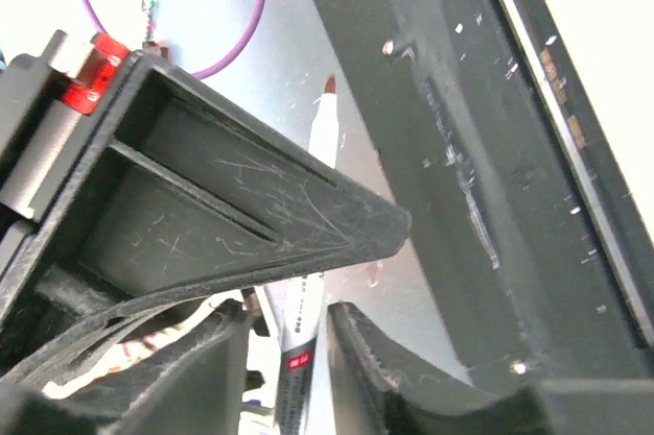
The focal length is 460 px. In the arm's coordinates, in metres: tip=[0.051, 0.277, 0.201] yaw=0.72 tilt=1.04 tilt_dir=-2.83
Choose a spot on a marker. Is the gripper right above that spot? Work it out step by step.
Marker: pixel (304, 303)
Going straight down, the gripper lands at: (591, 188)
Error right in the picture ≈ 0.016 m (measured parallel to the ground, though from here the point appears left of the landing spot)
Error up in the picture ≈ 0.012 m (measured parallel to the ground, though from here the point appears below the landing spot)
Picture right, in the arm's axes = (cos(yaw), sin(yaw)) = (cos(0.72), sin(0.72)) = (0.752, 0.659)
Picture up, in the arm's axes = (-sin(yaw), cos(yaw)) = (-0.659, 0.752)
Move = error right * picture right + error up * picture up = 0.016 * (0.752, 0.659) + 0.012 * (-0.659, 0.752) = (0.004, 0.020) m
Target = tip + move = (0.051, 0.277) + (0.004, 0.020) = (0.055, 0.297) m
Distance to move = sqrt(0.004^2 + 0.020^2) = 0.02040 m
Lined up (within 0.02 m)? 0.02040 >= 0.02, so no
